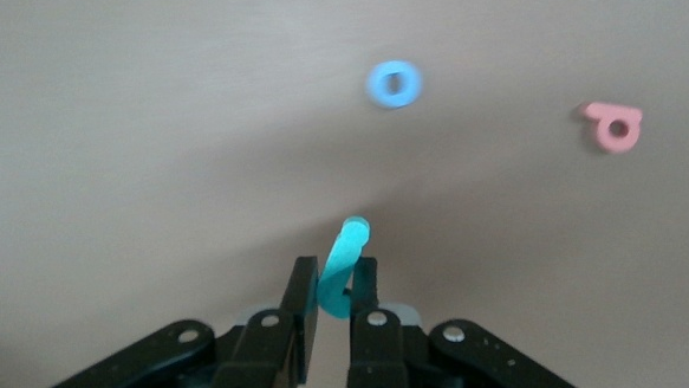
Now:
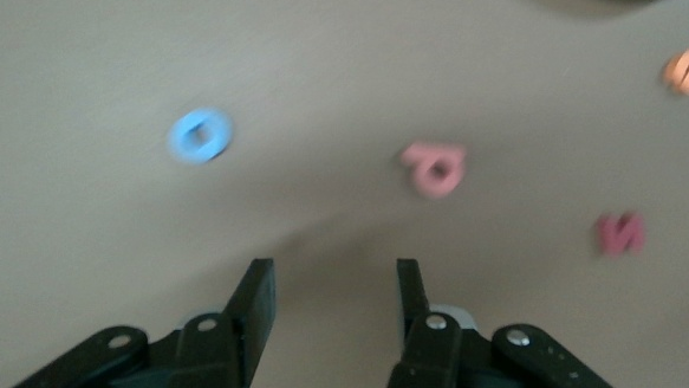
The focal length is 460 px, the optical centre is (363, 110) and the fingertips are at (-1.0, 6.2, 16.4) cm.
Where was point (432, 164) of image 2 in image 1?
[609, 124]
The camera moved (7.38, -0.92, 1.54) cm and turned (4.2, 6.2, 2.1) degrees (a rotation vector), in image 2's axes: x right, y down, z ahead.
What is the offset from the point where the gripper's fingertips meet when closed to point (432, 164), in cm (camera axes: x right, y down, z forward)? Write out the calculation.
Same point in image 1: (609, 124)
Lens distortion: small
Corrected for the turn = (609, 124) rotated by (-4.2, -6.2, -2.1) degrees = (550, 149)
Disparity in x = 550 − 432 = 118 px
Pixels from centre = 550 − 363 = 187 px
Depth = (focal length × move right − pixels from centre × move ahead) ÷ disparity = (460 × 7.38 − 187 × 1.54) ÷ 118 = (3394.8 − 287.98) ÷ 118 = 3106.82 ÷ 118 = 26.3 cm
Right of the camera = (x − centre x) × depth ÷ focal length = (432 − 363) × 26.3 ÷ 460 = 3.9 cm
Down from the camera = (y − centre y) × depth ÷ focal length = (164 − 110) × 26.3 ÷ 460 = 3.1 cm
From the fingertips = (right, down, depth) − fingertips = (3.9, 3.1, 26.3) − (-1.0, 6.2, 16.4) = (4.9, -3.1, 9.9) cm
Between the fingers? no
